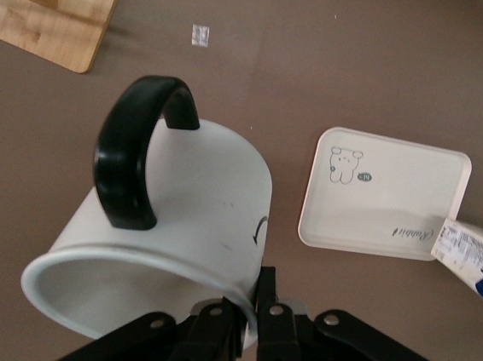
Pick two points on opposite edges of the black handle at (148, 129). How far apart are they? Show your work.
Physical span ~ 5.3 cm
Edges: (109, 220), (172, 76)
Span in pixels = sqrt((172 - 109)**2 + (220 - 76)**2) = 157 px
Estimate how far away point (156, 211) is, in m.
0.118
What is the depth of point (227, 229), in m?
0.127
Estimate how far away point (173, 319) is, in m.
0.112
